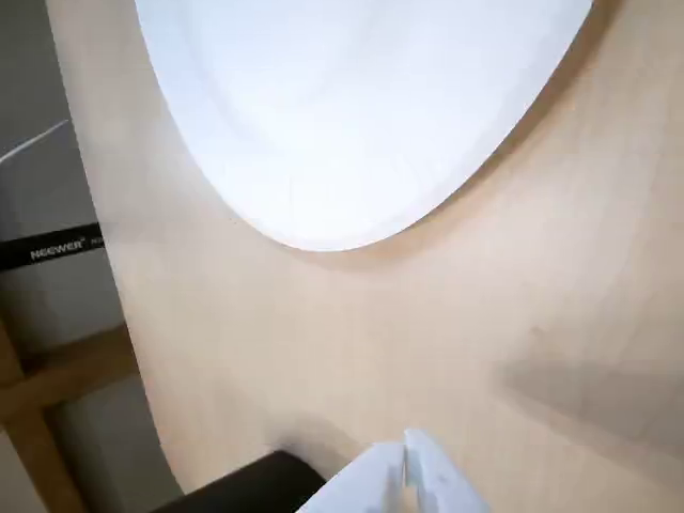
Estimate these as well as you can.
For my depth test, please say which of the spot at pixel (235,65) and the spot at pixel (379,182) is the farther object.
The spot at pixel (235,65)
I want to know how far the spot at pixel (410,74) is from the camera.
0.083 m
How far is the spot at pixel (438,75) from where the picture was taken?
0.078 m
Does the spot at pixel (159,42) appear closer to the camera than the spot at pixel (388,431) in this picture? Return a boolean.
False
